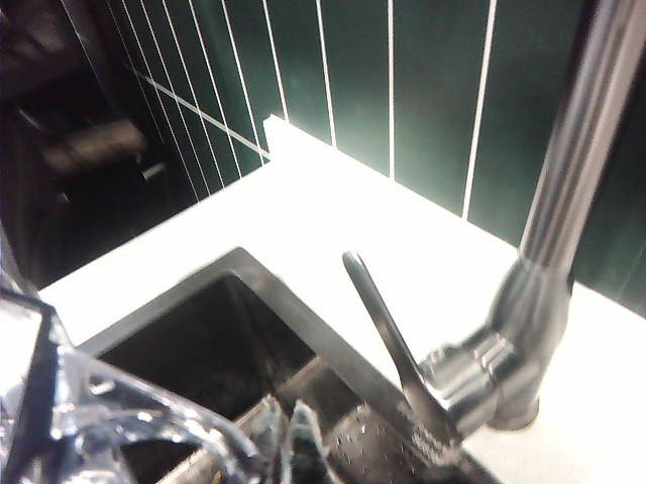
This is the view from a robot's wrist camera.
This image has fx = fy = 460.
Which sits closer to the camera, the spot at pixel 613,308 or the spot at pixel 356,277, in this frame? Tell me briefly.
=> The nearer one is the spot at pixel 356,277.
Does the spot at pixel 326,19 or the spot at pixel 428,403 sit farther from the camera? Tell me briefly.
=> The spot at pixel 326,19 is farther.
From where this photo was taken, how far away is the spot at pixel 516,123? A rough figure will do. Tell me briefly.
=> The spot at pixel 516,123 sits about 28 cm away.
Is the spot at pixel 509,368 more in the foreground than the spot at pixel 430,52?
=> yep
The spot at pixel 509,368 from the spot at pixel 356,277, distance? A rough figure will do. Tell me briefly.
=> I'd say 9 cm.
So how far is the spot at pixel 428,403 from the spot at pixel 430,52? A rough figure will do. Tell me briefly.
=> Straight line: 22 cm.
